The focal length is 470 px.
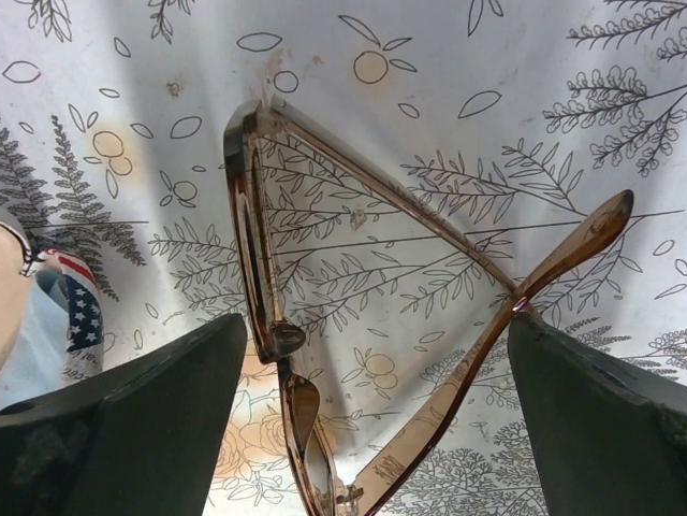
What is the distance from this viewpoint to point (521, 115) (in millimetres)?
118

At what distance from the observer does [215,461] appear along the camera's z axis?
0.411 ft

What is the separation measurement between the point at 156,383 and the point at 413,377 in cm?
9.5

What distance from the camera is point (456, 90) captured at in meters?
0.117

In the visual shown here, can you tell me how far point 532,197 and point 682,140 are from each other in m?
0.040

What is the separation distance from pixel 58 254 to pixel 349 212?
8.4cm

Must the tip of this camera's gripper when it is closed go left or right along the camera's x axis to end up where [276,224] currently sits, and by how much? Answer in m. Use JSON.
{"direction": "left", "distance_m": 0.030}

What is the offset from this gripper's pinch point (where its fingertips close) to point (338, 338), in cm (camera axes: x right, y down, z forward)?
(-1.2, 0.7, 1.1)

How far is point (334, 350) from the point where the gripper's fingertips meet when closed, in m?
0.023

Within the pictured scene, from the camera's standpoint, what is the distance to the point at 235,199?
0.130 meters

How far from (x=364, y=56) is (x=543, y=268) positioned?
7.9cm

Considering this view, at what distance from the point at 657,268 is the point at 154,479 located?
14.3 centimetres

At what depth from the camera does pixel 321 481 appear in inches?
7.08

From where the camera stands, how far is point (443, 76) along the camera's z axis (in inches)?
4.58

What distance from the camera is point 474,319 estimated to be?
5.86 inches

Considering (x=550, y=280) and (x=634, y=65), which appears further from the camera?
(x=550, y=280)

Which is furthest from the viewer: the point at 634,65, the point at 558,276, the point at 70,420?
the point at 558,276

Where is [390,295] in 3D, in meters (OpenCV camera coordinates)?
(0.015, 0.012, 0.149)

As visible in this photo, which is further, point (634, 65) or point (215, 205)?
point (215, 205)

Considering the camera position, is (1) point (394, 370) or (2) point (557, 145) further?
(1) point (394, 370)

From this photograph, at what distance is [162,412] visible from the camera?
0.096 m

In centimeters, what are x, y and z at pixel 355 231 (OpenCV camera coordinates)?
(0.4, -0.8, 14.0)

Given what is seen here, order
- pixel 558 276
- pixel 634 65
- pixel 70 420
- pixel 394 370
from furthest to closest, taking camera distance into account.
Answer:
pixel 394 370
pixel 558 276
pixel 634 65
pixel 70 420

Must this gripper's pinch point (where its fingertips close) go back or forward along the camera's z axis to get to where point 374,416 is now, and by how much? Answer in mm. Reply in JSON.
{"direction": "forward", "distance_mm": 26}

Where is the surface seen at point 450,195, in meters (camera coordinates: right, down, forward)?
(0.030, -0.018, 0.130)

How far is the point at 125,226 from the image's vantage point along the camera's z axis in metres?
0.150

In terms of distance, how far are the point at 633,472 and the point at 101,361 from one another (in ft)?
0.415
